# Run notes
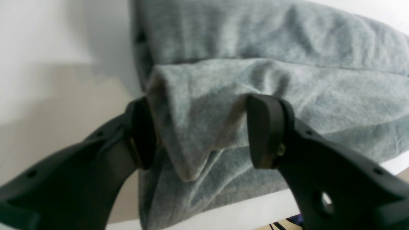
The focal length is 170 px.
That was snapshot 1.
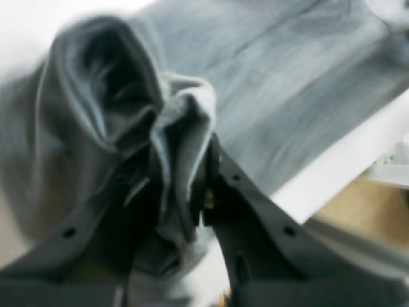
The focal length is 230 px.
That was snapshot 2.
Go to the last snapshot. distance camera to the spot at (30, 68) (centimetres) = 14.9
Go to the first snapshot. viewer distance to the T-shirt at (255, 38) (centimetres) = 13.7
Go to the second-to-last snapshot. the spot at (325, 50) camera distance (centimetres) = 14.9
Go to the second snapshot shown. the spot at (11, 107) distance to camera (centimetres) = 14.6
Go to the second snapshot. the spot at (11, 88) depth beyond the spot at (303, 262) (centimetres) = 9.2
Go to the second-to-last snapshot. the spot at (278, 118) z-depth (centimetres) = 7.8
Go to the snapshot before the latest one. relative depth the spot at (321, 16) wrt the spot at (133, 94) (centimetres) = 2.5
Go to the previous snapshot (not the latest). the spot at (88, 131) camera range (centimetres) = 12.2
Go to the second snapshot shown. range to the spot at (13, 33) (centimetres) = 14.9
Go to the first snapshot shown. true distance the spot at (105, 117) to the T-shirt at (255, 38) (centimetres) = 12.9
